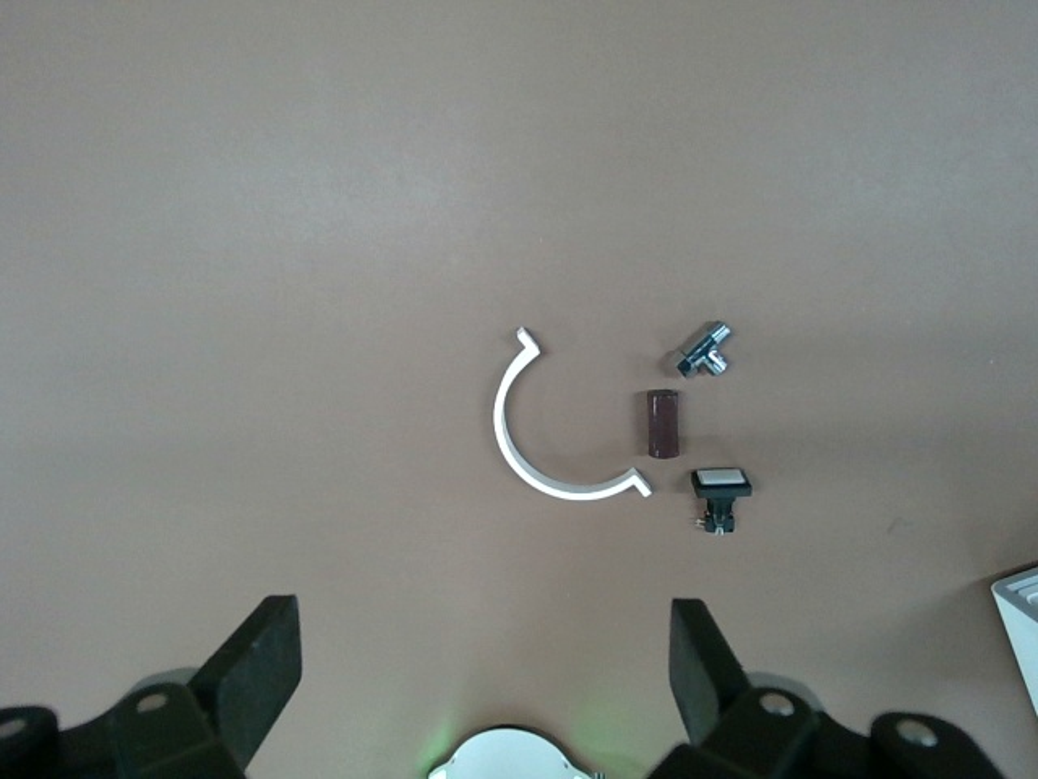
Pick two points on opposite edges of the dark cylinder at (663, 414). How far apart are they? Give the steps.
Actual size ≈ 6.4 cm
Edges: (663, 390), (663, 458)
Apparent size = 458 - 390 = 68 px
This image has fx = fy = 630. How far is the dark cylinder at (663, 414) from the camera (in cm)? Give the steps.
Depth = focal length · actual size / apparent size = 630 · 6.4 / 68 = 59.3 cm
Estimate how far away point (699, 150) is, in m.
0.553
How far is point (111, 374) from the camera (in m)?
0.641
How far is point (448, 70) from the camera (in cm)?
55.4
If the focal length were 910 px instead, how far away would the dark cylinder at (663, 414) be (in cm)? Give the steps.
Depth = focal length · actual size / apparent size = 910 · 6.4 / 68 = 85.6 cm
